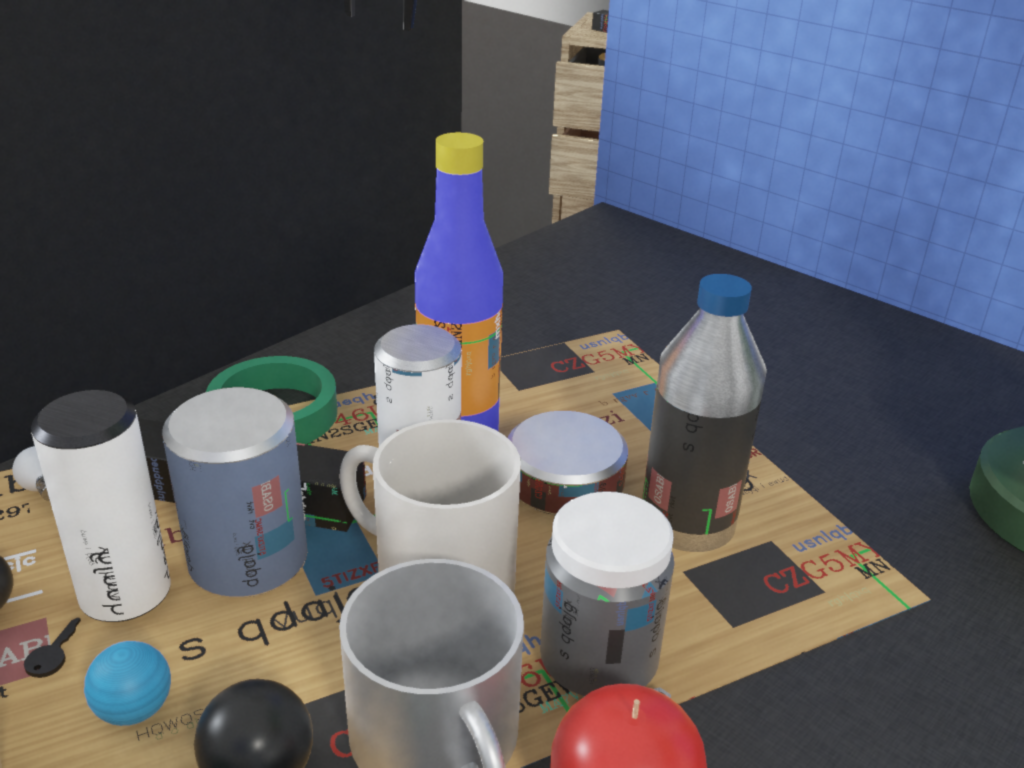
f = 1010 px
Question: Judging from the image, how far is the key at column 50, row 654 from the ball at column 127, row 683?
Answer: Somewhere around 8.7 centimetres.

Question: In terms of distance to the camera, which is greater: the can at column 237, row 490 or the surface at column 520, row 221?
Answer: Farther: the surface at column 520, row 221

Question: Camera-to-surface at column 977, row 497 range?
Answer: It's about 70.5 centimetres away.

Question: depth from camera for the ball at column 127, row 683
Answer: Close to 51.3 centimetres.

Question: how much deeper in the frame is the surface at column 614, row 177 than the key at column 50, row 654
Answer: Around 57.1 centimetres deeper.

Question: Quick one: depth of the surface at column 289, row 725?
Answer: The surface at column 289, row 725 sits about 48.2 centimetres away.

